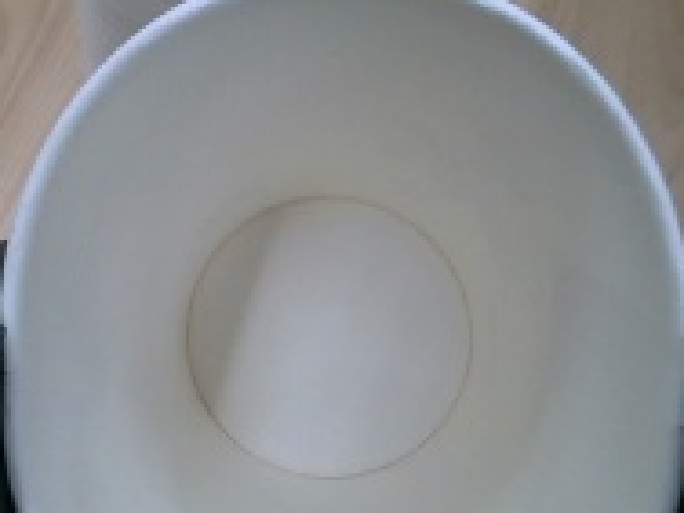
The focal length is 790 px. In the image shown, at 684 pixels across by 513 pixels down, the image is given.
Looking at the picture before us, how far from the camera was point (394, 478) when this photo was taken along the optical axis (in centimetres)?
11.5

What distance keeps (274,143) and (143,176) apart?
0.064ft

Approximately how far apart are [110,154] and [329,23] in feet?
0.092

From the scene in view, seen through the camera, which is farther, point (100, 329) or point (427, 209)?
point (427, 209)

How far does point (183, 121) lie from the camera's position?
0.299ft

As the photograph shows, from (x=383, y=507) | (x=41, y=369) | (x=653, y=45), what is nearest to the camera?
(x=41, y=369)

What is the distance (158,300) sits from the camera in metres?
0.110

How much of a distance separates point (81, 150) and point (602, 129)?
5.3 centimetres

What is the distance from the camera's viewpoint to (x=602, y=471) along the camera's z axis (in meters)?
0.087

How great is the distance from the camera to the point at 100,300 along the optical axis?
9.3 centimetres

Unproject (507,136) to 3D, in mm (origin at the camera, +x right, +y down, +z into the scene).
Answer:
(18, -14, 95)

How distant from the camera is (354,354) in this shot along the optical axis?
125mm

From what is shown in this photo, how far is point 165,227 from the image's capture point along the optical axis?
10.1 cm

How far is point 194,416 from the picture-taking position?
117 mm

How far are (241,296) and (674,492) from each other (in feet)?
0.220

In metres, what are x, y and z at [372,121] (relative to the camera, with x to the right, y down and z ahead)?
(0.003, -0.017, 0.101)

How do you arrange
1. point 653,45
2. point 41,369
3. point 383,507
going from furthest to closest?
point 653,45 > point 383,507 > point 41,369

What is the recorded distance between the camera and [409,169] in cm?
10.7

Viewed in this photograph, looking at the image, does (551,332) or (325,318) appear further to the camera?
(325,318)

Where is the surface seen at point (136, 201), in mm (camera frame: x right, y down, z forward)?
(-25, -7, 93)

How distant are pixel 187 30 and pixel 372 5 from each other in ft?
0.066

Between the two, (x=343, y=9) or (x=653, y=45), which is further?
(x=653, y=45)
